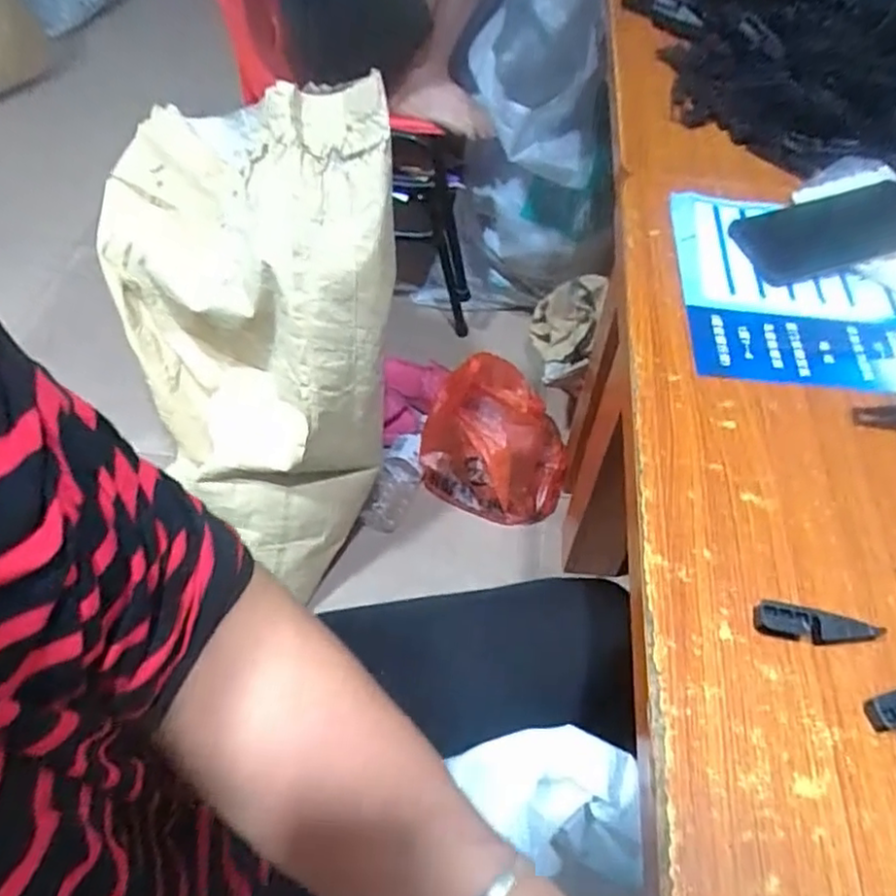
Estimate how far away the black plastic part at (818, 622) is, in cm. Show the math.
Opposite edges: (753, 609), (883, 634)
Physical size ~ 7.1 cm
Size in the image = sqrt((883 - 753)**2 + (634 - 609)**2) = 132 px
Focal length ~ 660 px
Depth = focal length * physical size / size in the image = 660 * 7.1 / 132 = 35.5 cm
